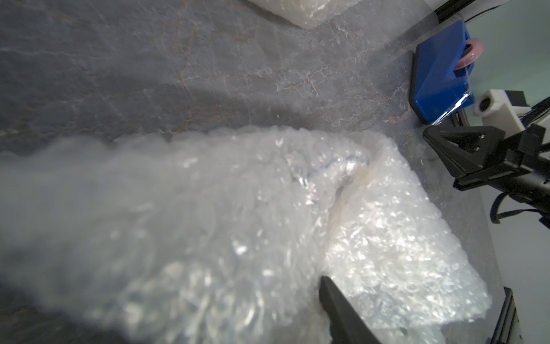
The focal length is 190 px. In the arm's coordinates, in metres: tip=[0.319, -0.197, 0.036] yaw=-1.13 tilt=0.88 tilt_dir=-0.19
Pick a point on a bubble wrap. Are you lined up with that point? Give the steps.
Bubble wrap: at (306, 13)
Spot straight below the gripper: (246, 269)
Error right in the image ≈ 0.015 m
Error up in the image ≈ 0.147 m
Image right, in the arm's axes = (cos(yaw), sin(yaw)) = (cos(-1.13), sin(-1.13)) = (0.427, -0.904)
Image up, in the arm's axes = (-sin(yaw), cos(yaw)) = (0.904, 0.427)
Move = error right × image right + error up × image up = 0.015 × (0.427, -0.904) + 0.147 × (0.904, 0.427) = (0.139, 0.049) m
Target = tip + move = (0.319, -0.197) + (0.139, 0.049) = (0.458, -0.148) m
Distance to move = √(0.139² + 0.049²) = 0.147 m
Lined up (within 0.02 m)? 0.147 ≥ 0.02, so no
